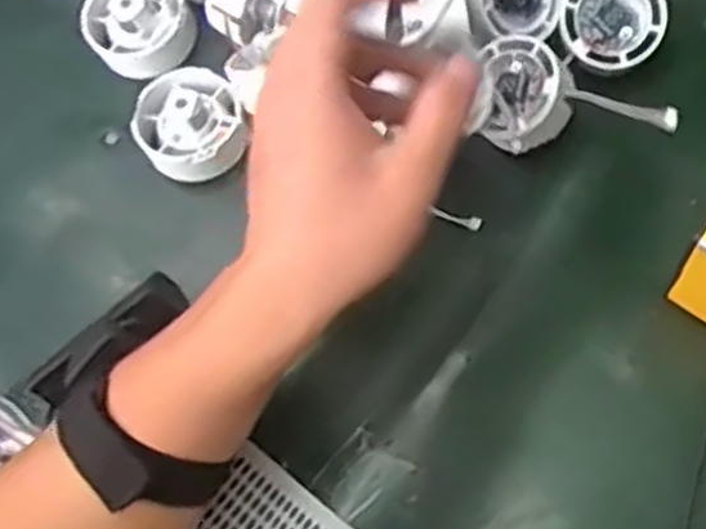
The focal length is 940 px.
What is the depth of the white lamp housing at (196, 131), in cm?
48.6
